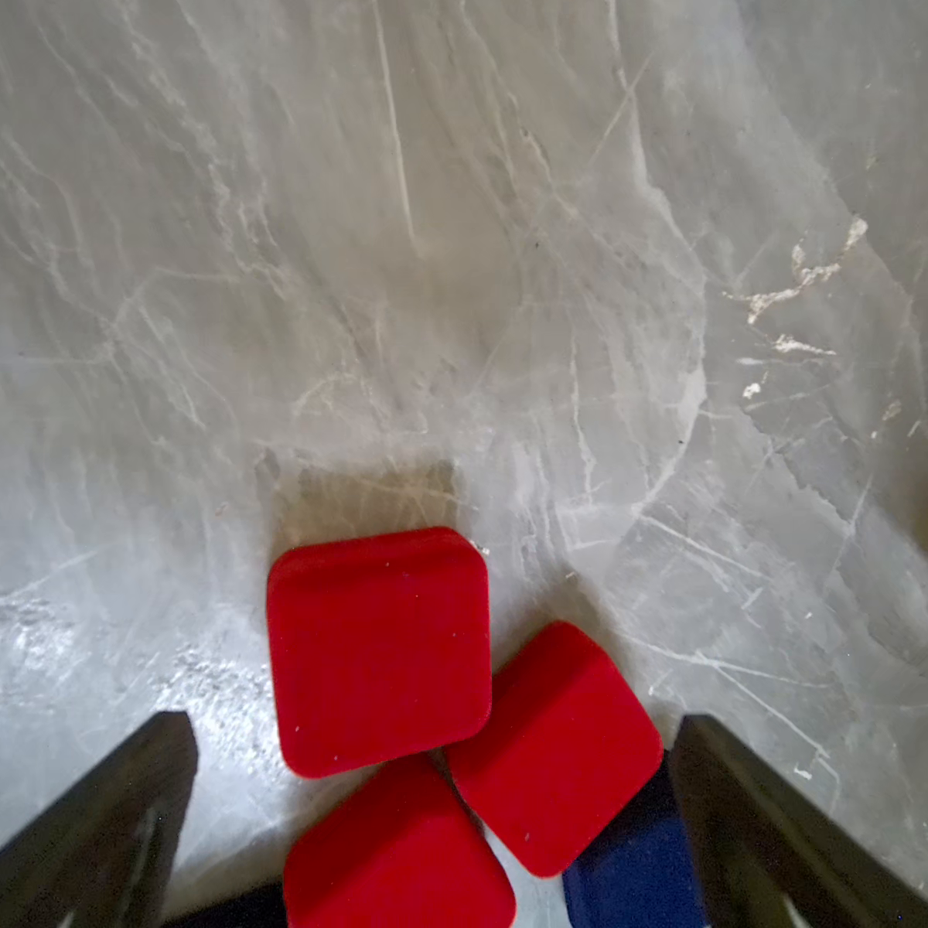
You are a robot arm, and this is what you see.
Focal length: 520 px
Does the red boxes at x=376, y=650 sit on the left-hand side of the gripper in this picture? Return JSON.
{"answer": true}

